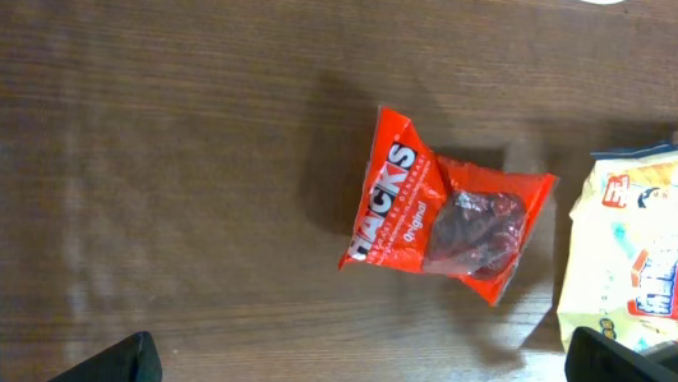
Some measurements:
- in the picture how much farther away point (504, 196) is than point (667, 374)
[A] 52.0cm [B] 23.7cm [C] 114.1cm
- B
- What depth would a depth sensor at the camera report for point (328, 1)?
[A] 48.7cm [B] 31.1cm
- B
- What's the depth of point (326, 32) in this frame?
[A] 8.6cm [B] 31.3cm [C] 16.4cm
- B
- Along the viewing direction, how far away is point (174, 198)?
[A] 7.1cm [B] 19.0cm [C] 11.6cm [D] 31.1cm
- D
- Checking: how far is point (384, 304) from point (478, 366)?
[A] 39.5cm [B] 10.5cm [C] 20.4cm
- B
